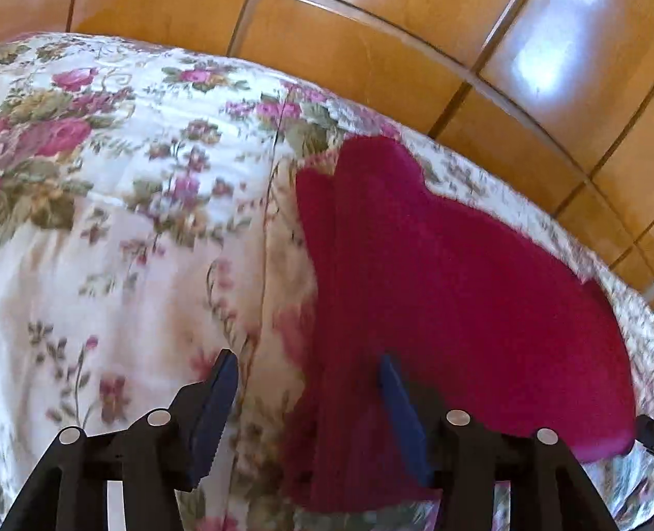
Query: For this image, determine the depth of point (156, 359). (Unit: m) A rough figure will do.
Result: 0.11 m
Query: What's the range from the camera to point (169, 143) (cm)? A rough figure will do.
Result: 21 cm
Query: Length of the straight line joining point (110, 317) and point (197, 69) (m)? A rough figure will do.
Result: 0.31 m
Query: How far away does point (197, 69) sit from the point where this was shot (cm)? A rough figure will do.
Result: 30 cm
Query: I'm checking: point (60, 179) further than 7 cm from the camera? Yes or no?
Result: Yes
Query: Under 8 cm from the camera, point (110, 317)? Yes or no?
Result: No
